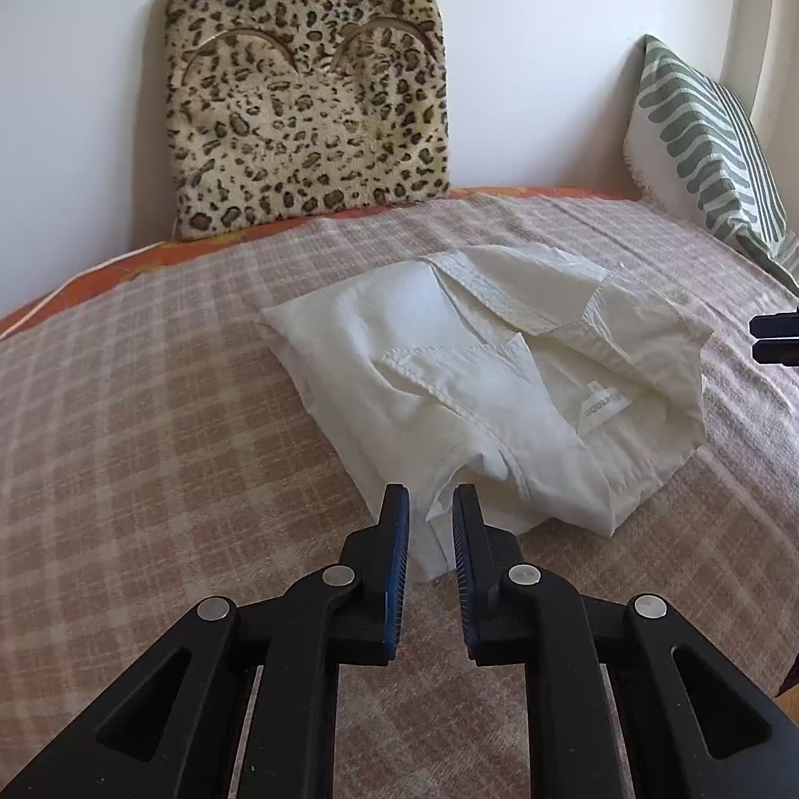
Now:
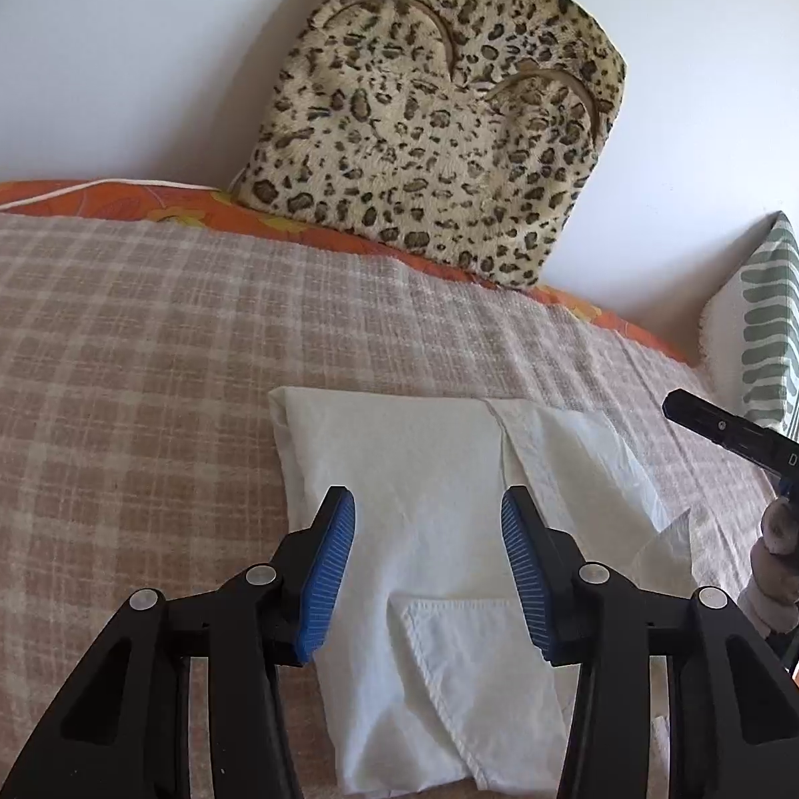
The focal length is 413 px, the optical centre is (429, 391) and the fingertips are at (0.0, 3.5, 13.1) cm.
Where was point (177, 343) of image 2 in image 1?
[180, 334]
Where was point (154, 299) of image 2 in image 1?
[151, 320]
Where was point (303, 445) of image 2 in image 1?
[292, 333]
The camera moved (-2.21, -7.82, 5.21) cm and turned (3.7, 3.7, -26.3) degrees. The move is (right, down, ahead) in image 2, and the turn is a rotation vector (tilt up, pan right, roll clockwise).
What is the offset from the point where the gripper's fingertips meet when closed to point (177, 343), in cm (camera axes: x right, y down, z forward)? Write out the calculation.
Match in image 1: (180, 334)
Lens distortion: too large to triangulate
Depth ≈ 20.1 cm
Right of the camera ≈ -14.2 cm
Down from the camera ≈ -2.8 cm
From the fingertips = (right, down, depth) − fingertips = (-14.2, -2.8, 20.1) − (0.0, 3.5, 13.1) = (-14.2, -6.3, 7.0) cm
Between the fingers? no
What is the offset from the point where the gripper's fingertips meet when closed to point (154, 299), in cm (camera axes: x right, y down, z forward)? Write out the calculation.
Match in image 1: (151, 320)
Lens distortion: too large to triangulate
Depth ≈ 21.2 cm
Right of the camera ≈ -17.2 cm
Down from the camera ≈ -5.8 cm
From the fingertips = (right, down, depth) − fingertips = (-17.2, -5.8, 21.2) − (0.0, 3.5, 13.1) = (-17.2, -9.3, 8.1) cm
Between the fingers? no
